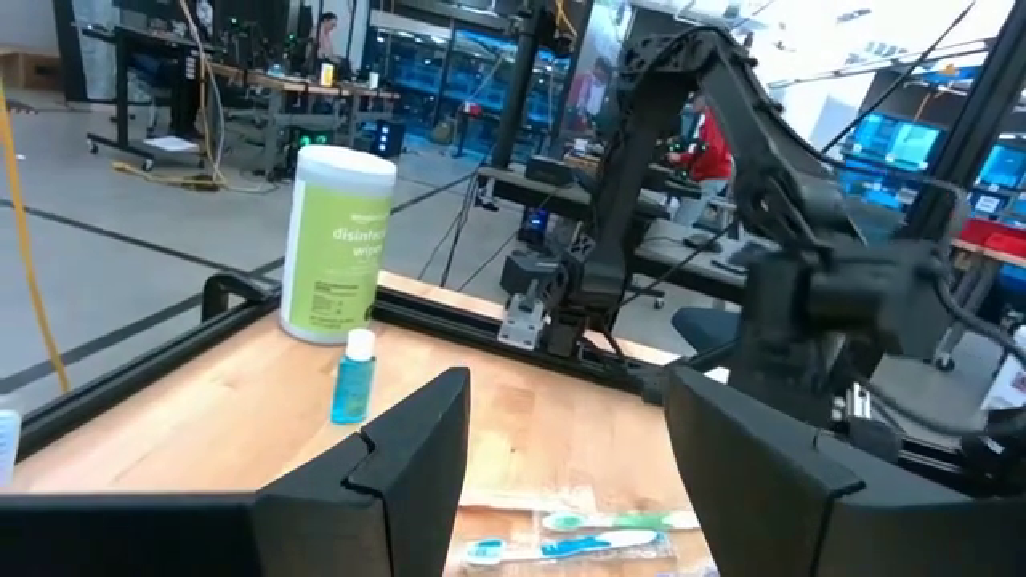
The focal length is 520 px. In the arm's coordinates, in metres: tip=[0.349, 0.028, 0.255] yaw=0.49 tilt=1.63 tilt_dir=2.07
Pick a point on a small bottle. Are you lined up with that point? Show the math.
Small bottle: pixel (355, 379)
Spot straight below the gripper: below the image
Gap right in the image ~ -0.117 m
Gap up in the image ~ 0.327 m
Image right, in the arm's axes = (cos(yaw), sin(yaw)) = (cos(0.49), sin(0.49)) = (0.882, 0.471)
Image up, in the arm's axes = (-sin(yaw), cos(yaw)) = (-0.471, 0.882)
Move = gap right * image right + gap up * image up = -0.117 * (0.882, 0.471) + 0.327 * (-0.471, 0.882) = (-0.257, 0.233) m
Goal = tip + move = (0.349, 0.028) + (-0.257, 0.233) = (0.092, 0.261) m
Length of the move = sqrt((-0.257)**2 + 0.233**2) = 0.347 m
Lined up (within 0.02 m)? 0.347 >= 0.02, so no
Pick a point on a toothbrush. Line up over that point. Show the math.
Toothbrush: pixel (489, 553)
Spot straight below the gripper: below the image
Gap right in the image ~ 0.025 m
Gap up in the image ~ 0.213 m
Image right, in the arm's axes = (cos(yaw), sin(yaw)) = (cos(0.49), sin(0.49)) = (0.882, 0.471)
Image up, in the arm's axes = (-sin(yaw), cos(yaw)) = (-0.471, 0.882)
Move = gap right * image right + gap up * image up = 0.025 * (0.882, 0.471) + 0.213 * (-0.471, 0.882) = (-0.078, 0.200) m
Goal = tip + move = (0.349, 0.028) + (-0.078, 0.200) = (0.271, 0.228) m
Length of the move = sqrt((-0.078)**2 + 0.200**2) = 0.215 m
Lined up before the move (within 0.02 m)? 0.215 >= 0.02, so no
